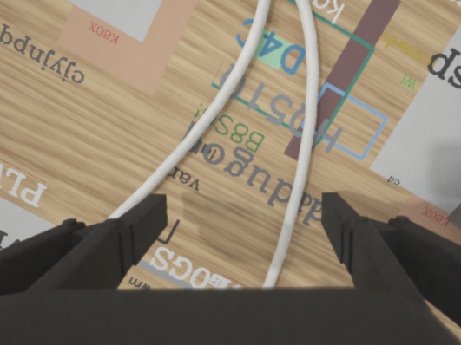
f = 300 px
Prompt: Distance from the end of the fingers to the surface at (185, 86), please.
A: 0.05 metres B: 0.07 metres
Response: B

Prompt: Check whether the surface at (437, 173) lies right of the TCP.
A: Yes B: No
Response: A

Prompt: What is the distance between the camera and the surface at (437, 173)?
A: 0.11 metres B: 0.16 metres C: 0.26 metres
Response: B

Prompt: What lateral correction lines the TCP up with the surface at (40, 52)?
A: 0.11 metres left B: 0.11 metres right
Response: A

